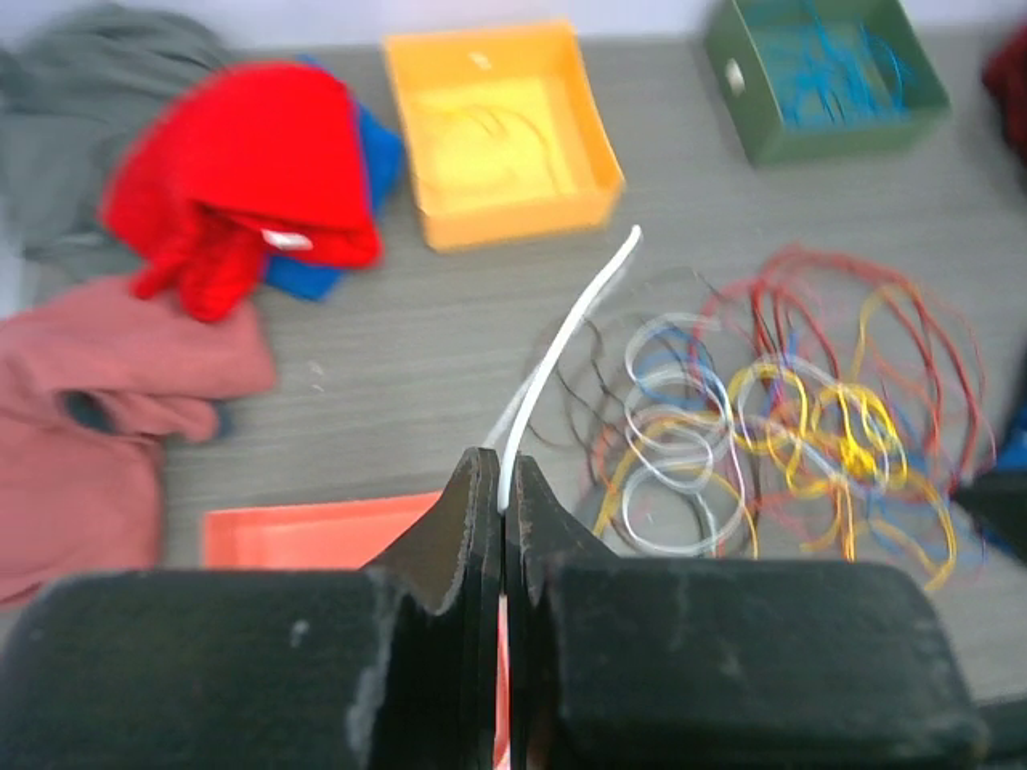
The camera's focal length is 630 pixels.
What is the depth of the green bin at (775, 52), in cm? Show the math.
True size ≈ 21.4 cm
Opposite edges: (719, 85), (928, 62)
Size in pixels = √((928 - 719)² + (85 - 62)²) = 210 px
Depth = focal length × true size / size in pixels = 630 × 21.4 / 210 = 64.2 cm
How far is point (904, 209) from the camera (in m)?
0.65
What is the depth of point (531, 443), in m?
0.53
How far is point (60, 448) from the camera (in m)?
0.45
